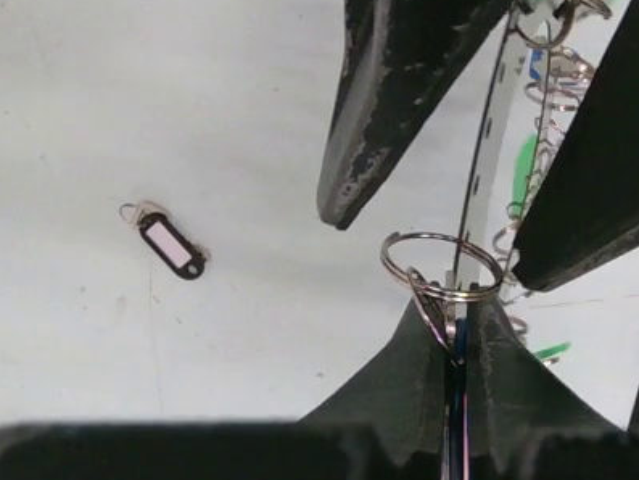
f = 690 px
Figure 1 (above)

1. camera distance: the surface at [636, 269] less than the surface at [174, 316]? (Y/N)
Y
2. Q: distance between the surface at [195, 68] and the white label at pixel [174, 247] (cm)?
Approximately 11.0 cm.
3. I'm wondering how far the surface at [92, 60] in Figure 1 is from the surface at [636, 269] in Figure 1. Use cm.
~33.3 cm
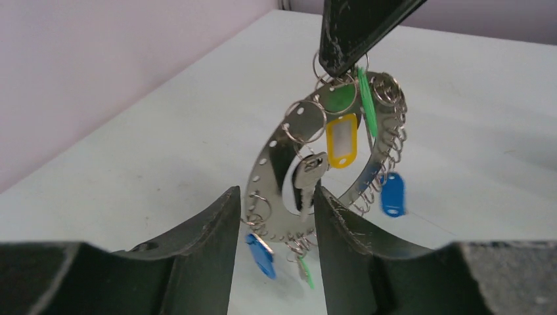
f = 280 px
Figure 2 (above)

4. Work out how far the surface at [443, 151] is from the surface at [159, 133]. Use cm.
approx 45.7 cm
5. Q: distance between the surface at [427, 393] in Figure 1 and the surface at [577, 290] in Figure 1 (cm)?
Roughly 32.3 cm.
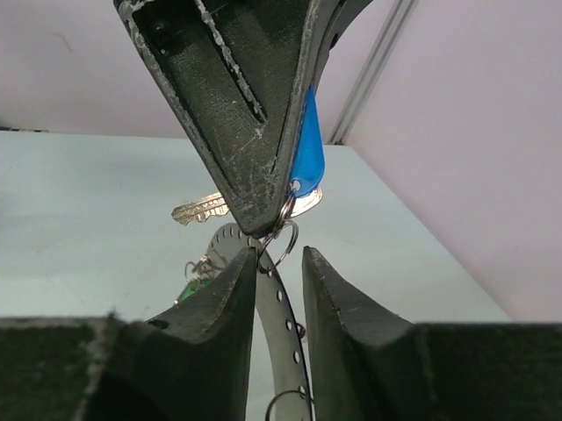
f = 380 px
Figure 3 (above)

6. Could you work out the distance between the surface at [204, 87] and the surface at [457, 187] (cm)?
68.8 cm or so.
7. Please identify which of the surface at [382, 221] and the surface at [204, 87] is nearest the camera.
The nearer one is the surface at [204, 87].
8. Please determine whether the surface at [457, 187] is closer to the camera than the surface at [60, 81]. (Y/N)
N
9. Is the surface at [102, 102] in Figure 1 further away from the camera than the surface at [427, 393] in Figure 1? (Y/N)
Y
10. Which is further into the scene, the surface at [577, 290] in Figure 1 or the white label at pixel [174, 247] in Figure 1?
The white label at pixel [174, 247] in Figure 1 is deeper.
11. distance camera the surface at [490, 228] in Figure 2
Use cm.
Close to 29.8 cm.
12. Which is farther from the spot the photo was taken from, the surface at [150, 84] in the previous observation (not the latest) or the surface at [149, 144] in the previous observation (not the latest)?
Farther: the surface at [150, 84] in the previous observation (not the latest)
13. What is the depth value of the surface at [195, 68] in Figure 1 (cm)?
The surface at [195, 68] in Figure 1 sits about 40.9 cm away.
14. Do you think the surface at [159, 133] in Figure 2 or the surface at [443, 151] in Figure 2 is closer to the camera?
It looks like the surface at [443, 151] in Figure 2 is nearer.
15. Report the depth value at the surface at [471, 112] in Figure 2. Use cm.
It's about 41.1 cm away.
